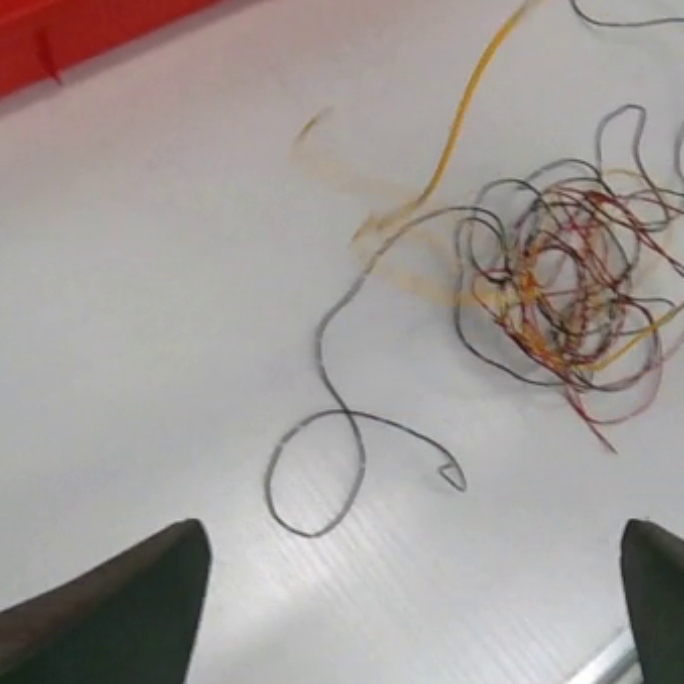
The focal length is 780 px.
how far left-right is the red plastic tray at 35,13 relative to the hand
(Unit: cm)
16 cm to the left.
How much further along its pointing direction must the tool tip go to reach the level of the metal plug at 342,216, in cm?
Not in frame.
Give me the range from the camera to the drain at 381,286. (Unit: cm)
No drain in this image.
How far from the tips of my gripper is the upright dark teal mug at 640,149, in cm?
Not in view.
